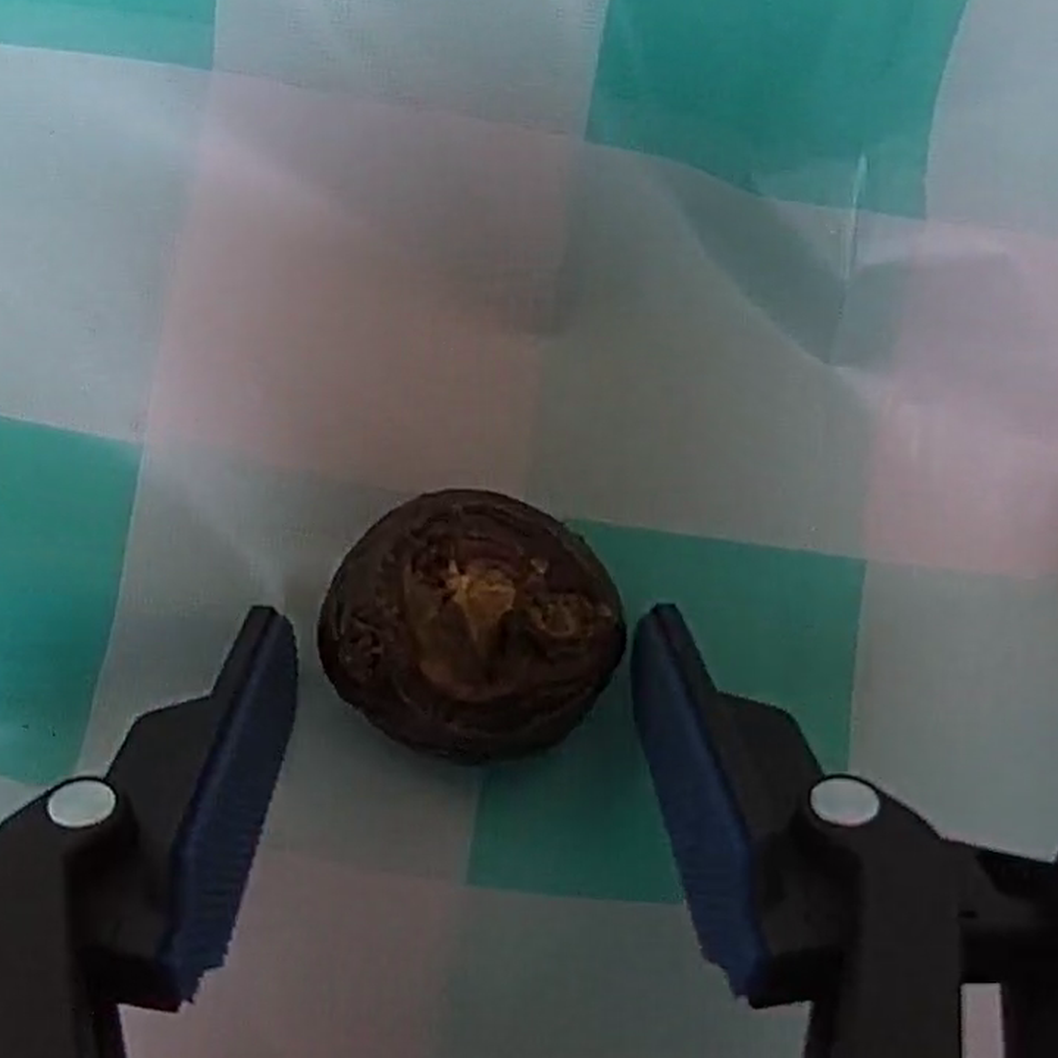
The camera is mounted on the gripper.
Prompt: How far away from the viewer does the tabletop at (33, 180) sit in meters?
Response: 0.122 m

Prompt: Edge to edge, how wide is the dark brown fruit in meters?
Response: 0.037 m

